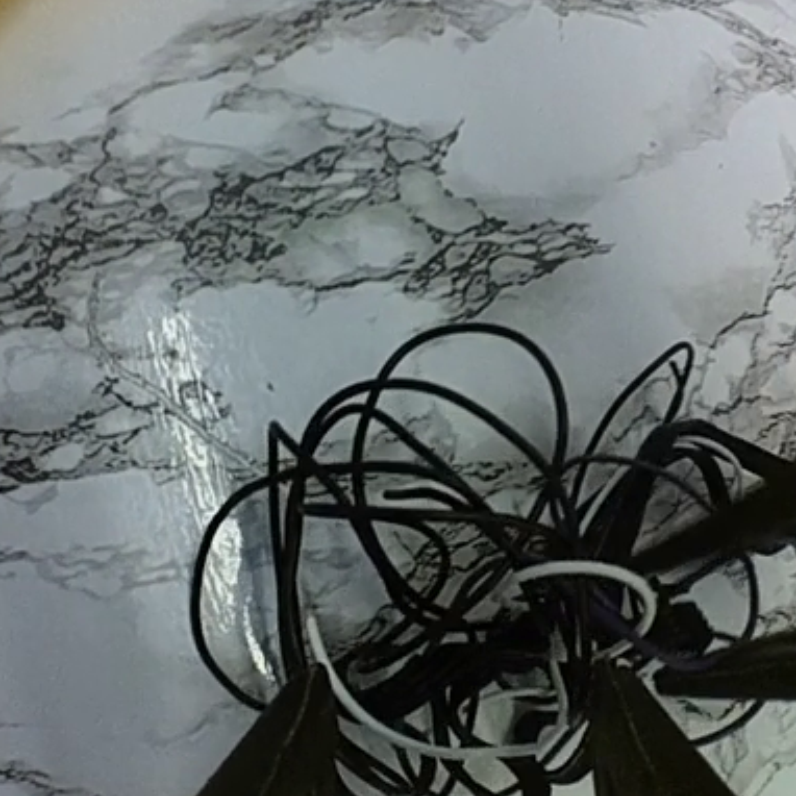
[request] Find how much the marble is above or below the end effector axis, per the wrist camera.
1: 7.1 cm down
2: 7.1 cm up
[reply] 2: 7.1 cm up
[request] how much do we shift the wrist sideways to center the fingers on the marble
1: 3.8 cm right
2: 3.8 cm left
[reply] 2: 3.8 cm left
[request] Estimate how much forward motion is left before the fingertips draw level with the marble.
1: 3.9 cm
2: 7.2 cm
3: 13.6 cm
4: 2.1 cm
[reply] 3: 13.6 cm
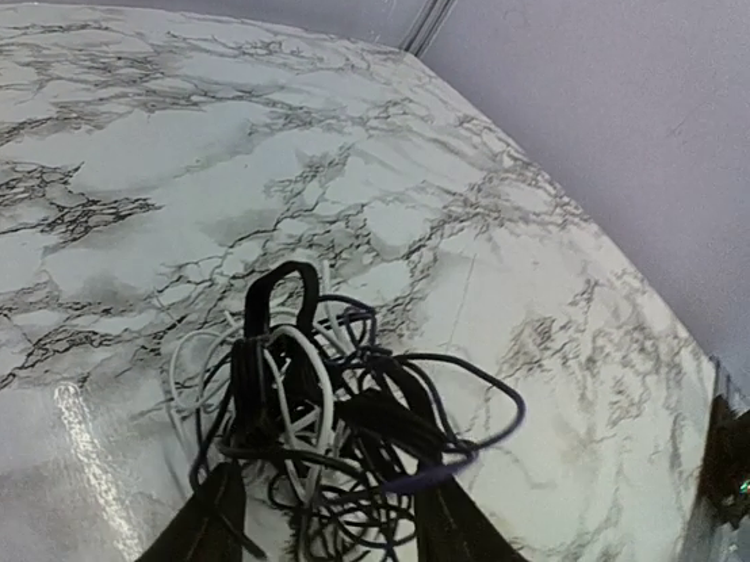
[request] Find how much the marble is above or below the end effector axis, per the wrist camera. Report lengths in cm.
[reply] 1.8 cm up.
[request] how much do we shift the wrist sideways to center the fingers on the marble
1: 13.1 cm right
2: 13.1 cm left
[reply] 2: 13.1 cm left
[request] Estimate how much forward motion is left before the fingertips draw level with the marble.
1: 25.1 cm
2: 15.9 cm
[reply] 2: 15.9 cm
